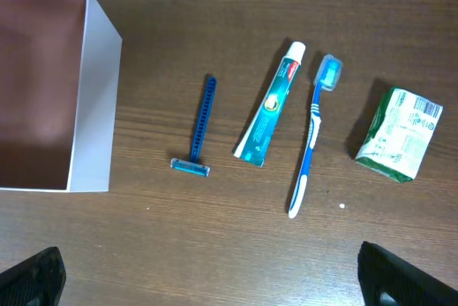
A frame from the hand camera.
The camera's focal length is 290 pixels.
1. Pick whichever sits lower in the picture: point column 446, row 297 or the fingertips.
point column 446, row 297
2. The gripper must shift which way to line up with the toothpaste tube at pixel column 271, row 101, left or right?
right
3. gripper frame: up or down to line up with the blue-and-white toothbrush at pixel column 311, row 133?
down
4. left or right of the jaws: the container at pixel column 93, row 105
left
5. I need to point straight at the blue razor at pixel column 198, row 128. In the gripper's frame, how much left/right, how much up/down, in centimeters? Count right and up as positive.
-0.4, -3.7
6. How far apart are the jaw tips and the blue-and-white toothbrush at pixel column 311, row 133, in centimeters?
26.8
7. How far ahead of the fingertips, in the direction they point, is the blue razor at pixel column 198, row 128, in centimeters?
25.0
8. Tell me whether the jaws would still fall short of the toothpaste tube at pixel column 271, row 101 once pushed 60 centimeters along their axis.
no
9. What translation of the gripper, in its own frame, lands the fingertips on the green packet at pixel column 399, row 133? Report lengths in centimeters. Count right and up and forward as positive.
20.6, -2.8, 21.0
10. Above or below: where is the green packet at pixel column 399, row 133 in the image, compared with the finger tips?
above
